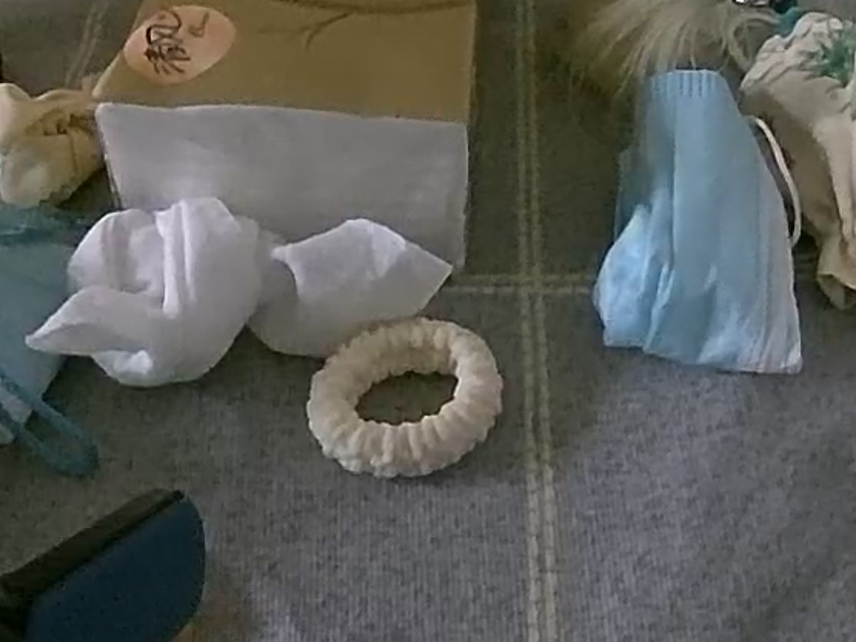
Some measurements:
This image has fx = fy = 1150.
1. Suppose the image is rotated 180 degrees. Which of the cream scrunchie or the blue face mask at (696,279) would end up nearer the top edge?
The cream scrunchie.
2. Does nudging the cream scrunchie on its left side, as the camera sees it, move it closer or farther, relative to the blue face mask?
Closer.
3. Reading this image like a line of Arabic text, which would you reach first, the blue face mask or the cream scrunchie?
The blue face mask.
4. With the gripper at the image centre, which of its sides is less likely to bump the tan box at (294,71), right or left?
Right.
5. If the robot was trying to centre the tan box at (294,71), did its aim overshoot to the right?
Yes.
